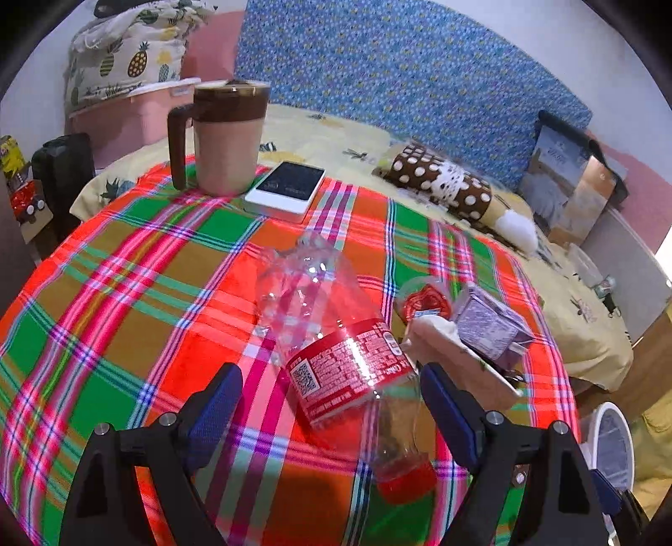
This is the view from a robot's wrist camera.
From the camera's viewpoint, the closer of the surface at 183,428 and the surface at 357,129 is the surface at 183,428.
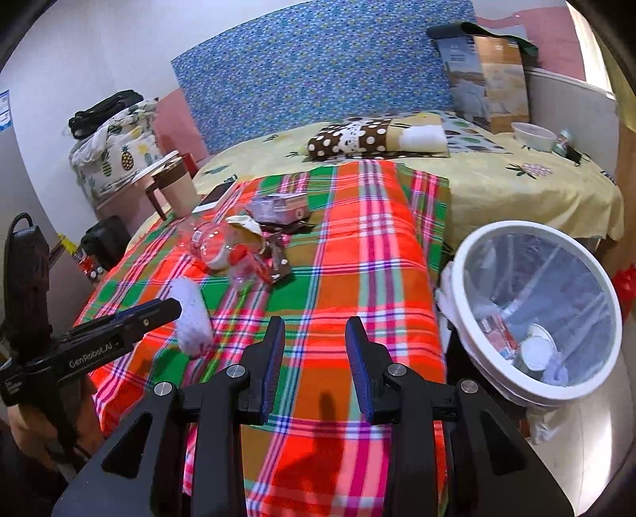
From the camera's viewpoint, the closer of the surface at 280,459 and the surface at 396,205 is the surface at 280,459.
